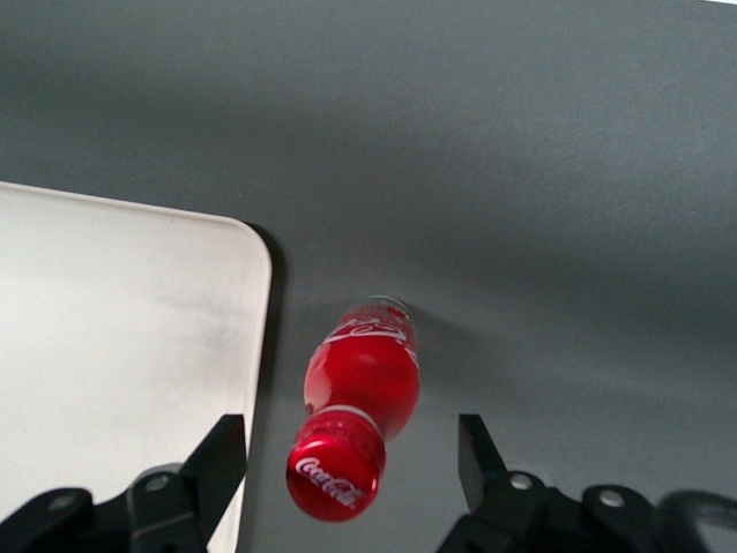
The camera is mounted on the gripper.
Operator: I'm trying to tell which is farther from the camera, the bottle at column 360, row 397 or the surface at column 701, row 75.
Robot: the surface at column 701, row 75
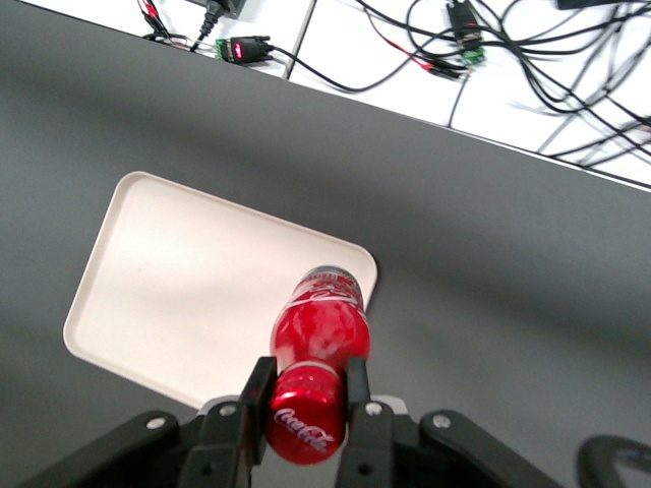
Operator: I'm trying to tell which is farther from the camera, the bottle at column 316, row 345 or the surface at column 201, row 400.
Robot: the surface at column 201, row 400
